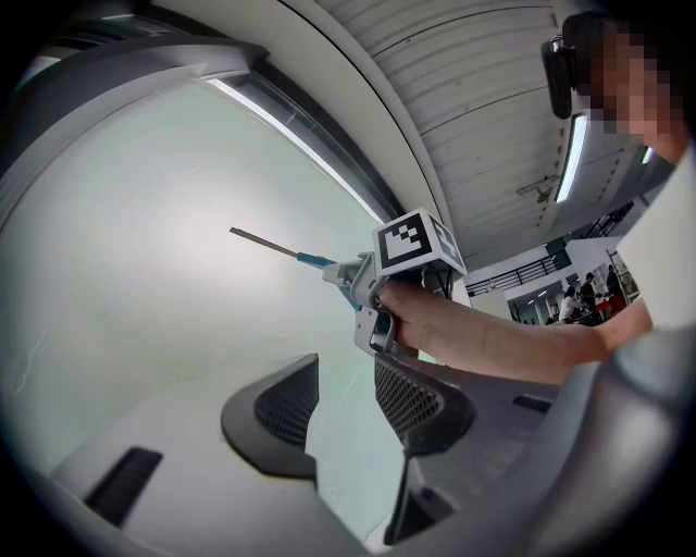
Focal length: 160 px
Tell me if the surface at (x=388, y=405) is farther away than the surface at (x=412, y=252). no
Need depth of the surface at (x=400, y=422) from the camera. Roughly 0.068 m from the viewpoint.
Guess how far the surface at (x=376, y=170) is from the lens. Estimated at 1.133 m.
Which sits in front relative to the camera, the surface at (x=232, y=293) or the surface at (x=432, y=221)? The surface at (x=432, y=221) is in front.
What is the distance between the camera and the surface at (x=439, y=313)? The surface at (x=439, y=313) sits about 0.148 m away.
